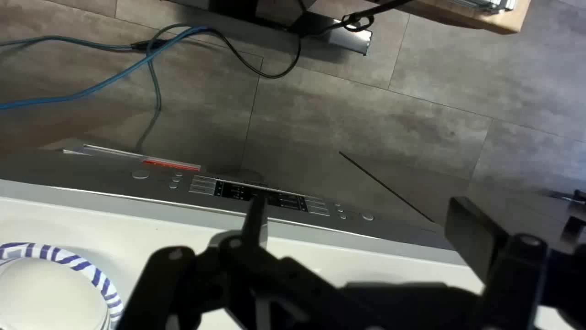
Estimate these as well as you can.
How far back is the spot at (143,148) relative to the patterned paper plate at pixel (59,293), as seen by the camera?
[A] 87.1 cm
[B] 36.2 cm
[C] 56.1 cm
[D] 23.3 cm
[A] 87.1 cm
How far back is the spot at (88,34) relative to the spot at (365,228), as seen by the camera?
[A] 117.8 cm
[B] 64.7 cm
[B] 64.7 cm
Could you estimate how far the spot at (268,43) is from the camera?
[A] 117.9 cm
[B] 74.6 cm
[A] 117.9 cm
